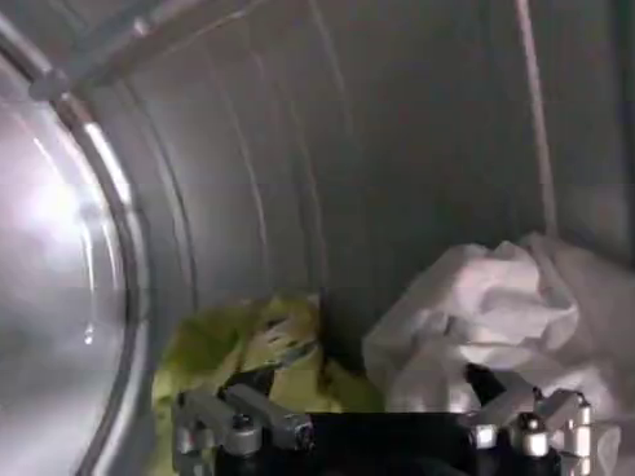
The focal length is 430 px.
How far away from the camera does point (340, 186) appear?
35.0cm

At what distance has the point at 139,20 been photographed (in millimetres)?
276

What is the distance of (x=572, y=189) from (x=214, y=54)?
31.0 centimetres

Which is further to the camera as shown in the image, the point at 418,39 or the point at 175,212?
the point at 175,212

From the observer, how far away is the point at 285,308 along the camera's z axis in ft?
1.15

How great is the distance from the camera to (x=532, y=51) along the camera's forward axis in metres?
0.24

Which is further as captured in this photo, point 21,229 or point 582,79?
point 21,229

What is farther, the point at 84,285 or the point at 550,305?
the point at 84,285

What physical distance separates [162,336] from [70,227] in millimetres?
161

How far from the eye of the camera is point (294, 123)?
0.36 m

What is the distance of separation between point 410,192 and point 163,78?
270 millimetres

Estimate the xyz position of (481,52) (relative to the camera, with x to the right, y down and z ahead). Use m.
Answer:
(0.103, -0.116, 0.260)

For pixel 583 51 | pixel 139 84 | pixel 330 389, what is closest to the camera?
pixel 583 51

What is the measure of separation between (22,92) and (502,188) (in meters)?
0.47

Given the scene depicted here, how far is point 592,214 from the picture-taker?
23.9 cm

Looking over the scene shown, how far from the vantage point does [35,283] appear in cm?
47.5

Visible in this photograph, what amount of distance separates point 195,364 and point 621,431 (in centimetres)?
35.8

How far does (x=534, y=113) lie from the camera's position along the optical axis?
0.25 metres

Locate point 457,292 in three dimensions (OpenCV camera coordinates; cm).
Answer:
(7.9, 3.1, 23.5)

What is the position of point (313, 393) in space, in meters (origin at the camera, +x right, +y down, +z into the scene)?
(-0.002, 0.113, 0.309)

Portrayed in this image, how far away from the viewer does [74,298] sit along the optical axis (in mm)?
498

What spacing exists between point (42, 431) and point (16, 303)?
13.9 centimetres

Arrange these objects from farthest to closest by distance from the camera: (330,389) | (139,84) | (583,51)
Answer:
(139,84) > (330,389) > (583,51)
